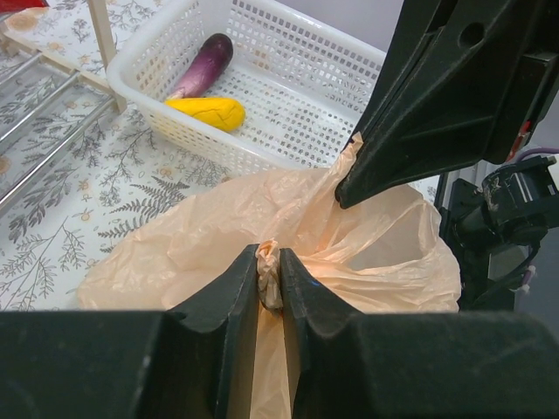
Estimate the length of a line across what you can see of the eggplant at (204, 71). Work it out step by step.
Actual size ≈ 3.8 cm
Edges: (192, 63), (216, 79)
Apparent size = sqrt((216 - 192)^2 + (79 - 63)^2) = 29 px
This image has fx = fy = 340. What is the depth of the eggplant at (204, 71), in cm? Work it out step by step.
Depth = focal length * actual size / apparent size = 340 * 3.8 / 29 = 44.6 cm
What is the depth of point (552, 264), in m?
0.52
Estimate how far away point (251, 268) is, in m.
0.11
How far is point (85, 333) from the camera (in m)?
0.03
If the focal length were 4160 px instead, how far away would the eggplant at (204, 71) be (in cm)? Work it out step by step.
Depth = focal length * actual size / apparent size = 4160 * 3.8 / 29 = 545.1 cm
